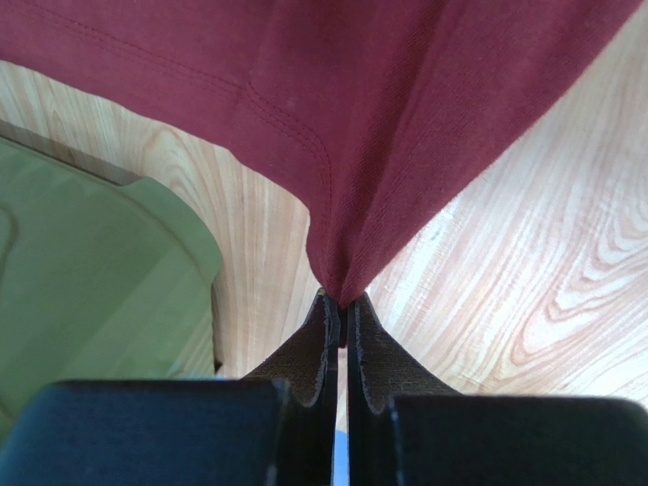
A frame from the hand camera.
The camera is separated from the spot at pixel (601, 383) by 0.223 metres.
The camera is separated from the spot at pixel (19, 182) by 0.214 metres.
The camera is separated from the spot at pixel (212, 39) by 0.176 metres.
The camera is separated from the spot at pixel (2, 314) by 0.166 metres.
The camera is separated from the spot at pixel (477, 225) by 0.189 metres.
